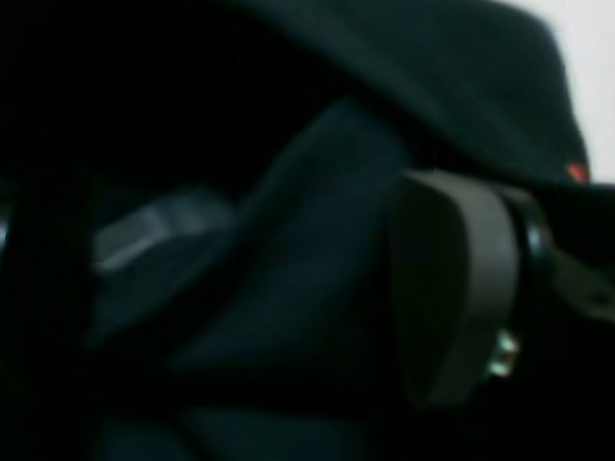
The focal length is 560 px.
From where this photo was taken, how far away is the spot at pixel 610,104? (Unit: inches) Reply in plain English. By my estimate, the spot at pixel 610,104 is 10.6 inches from the camera.
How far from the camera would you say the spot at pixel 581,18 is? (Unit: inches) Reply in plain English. The range from the camera to the spot at pixel 581,18 is 10.8 inches.
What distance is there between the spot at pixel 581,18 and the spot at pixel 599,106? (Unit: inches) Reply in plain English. The estimated distance from the spot at pixel 599,106 to the spot at pixel 581,18 is 1.7 inches.
